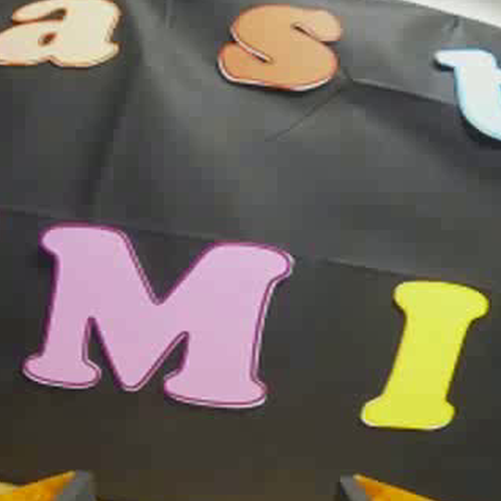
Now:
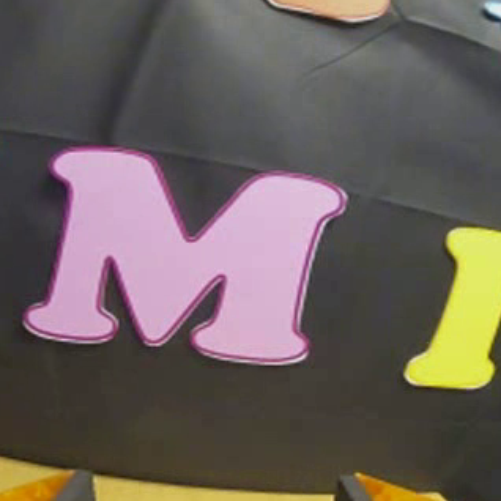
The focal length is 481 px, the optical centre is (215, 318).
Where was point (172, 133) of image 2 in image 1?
[141, 208]
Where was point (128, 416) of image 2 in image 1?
[112, 452]
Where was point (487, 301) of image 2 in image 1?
[440, 349]
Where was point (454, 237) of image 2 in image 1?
[402, 291]
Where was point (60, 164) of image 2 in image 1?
[48, 239]
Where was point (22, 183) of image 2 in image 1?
[19, 255]
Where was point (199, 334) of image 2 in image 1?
[169, 382]
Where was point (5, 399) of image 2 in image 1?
[10, 434]
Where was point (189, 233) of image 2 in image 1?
[156, 297]
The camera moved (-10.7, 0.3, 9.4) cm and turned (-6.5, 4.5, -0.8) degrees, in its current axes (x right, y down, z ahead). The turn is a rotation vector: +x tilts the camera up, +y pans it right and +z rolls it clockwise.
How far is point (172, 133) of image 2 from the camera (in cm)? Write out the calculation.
Match in image 1: (141, 208)
Lens distortion: too large to triangulate
Estimated depth ~ 55.1 cm
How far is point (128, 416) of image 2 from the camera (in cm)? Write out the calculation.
Match in image 1: (112, 452)
Lens distortion: too large to triangulate
Estimated depth ~ 65.9 cm
